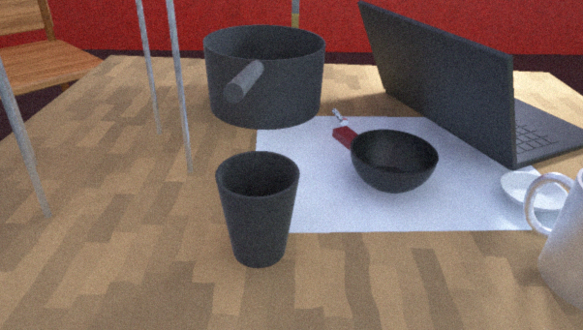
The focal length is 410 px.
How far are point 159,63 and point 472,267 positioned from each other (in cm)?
74.1

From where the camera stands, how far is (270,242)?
0.39 metres

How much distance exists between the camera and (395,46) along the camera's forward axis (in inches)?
25.09

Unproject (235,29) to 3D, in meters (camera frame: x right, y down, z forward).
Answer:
(-0.100, -0.246, 0.728)

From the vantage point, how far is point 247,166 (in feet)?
1.35

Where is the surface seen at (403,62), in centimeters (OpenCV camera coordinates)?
(18.2, -16.7, 64.6)

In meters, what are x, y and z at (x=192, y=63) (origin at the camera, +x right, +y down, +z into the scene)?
(-0.217, -0.224, 0.891)

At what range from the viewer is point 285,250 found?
42.2cm

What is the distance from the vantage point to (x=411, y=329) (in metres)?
0.35

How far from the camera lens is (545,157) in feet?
1.90

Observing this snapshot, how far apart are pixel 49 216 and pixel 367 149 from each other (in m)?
0.39

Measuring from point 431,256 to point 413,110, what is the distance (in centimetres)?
36.0

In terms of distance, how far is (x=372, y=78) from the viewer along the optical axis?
0.84m

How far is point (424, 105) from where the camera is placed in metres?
0.67

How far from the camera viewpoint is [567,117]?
28.09 inches
